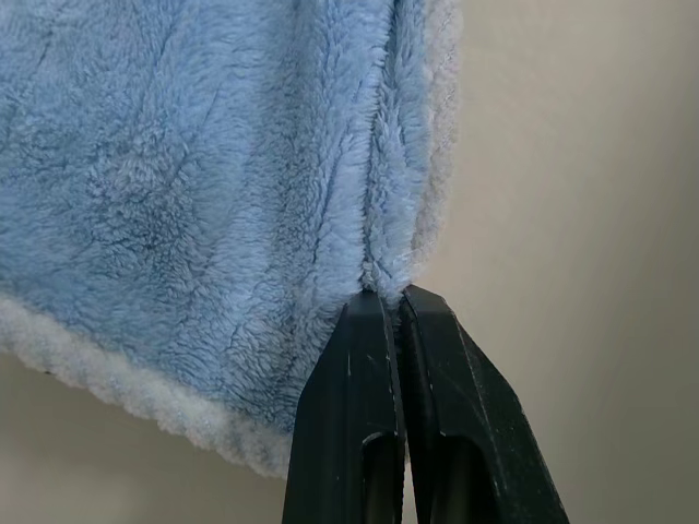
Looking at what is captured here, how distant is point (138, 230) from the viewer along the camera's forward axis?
9.4 centimetres

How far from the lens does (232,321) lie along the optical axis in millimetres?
91

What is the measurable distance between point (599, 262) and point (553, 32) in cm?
6.7

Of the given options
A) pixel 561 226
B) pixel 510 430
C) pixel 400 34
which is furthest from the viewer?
pixel 561 226

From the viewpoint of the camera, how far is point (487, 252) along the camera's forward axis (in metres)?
0.106

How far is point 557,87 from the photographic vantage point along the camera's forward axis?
11.9 centimetres

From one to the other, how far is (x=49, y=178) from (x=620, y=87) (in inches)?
5.80

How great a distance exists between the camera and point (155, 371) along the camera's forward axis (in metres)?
0.090

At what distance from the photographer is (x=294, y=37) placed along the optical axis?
0.307 feet

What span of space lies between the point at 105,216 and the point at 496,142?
0.095m

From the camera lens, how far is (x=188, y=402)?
89mm

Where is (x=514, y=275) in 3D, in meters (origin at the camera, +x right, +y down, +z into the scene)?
(0.041, 0.003, 0.107)

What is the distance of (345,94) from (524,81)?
0.060m

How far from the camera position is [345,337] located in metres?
0.072

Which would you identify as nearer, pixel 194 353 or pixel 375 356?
pixel 375 356

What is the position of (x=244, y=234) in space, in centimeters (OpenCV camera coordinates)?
(-2.3, -0.7, 9.5)

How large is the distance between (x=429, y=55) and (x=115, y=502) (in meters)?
0.117

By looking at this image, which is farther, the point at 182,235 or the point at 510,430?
the point at 182,235

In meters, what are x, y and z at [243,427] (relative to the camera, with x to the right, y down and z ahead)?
(-0.022, 0.034, 0.089)

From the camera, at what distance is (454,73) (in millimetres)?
88

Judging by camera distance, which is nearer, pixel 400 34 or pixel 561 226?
pixel 400 34

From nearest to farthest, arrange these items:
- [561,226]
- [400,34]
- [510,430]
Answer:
[510,430] < [400,34] < [561,226]

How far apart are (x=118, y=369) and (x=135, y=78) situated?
64 mm
